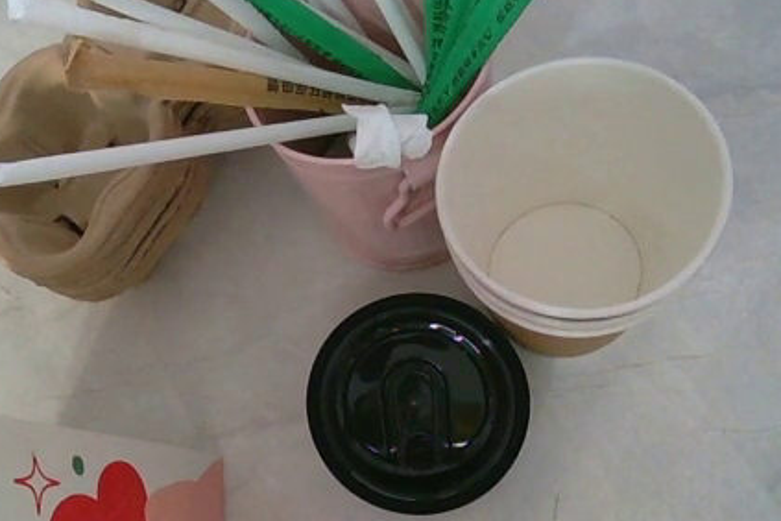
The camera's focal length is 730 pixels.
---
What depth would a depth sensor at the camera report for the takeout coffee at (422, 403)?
12.3 inches
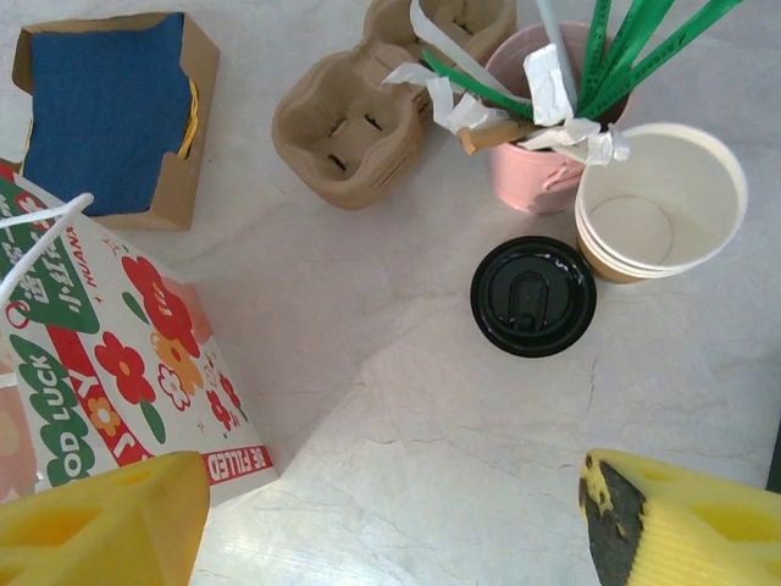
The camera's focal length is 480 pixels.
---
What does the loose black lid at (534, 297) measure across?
3.6 inches
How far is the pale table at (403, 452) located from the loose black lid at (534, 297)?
6.5 inches
